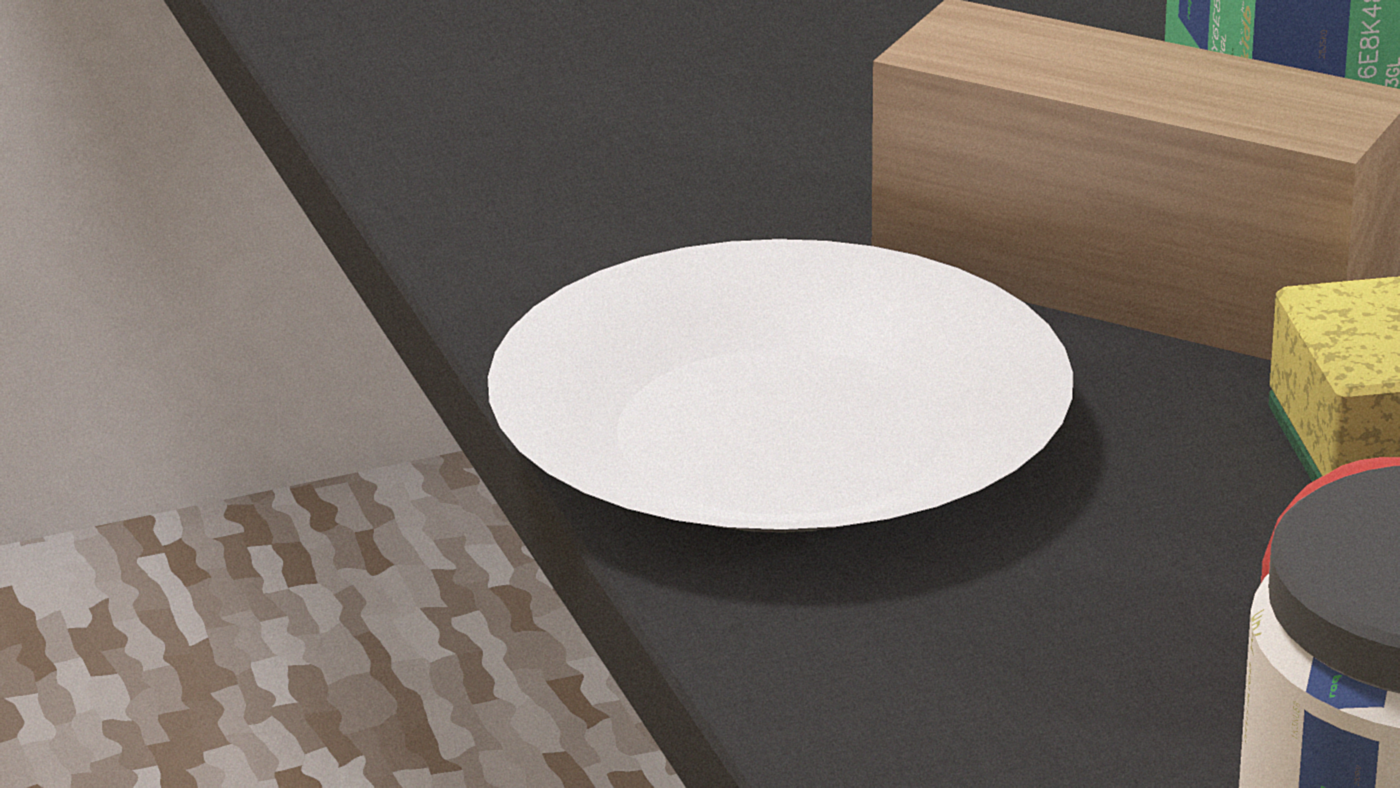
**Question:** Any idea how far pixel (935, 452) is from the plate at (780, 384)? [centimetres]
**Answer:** ~6.0 cm

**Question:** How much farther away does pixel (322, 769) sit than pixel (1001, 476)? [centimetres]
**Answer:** ~109.6 cm

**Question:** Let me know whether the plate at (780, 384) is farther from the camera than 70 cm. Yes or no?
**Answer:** Yes

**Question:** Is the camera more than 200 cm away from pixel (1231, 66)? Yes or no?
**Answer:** No

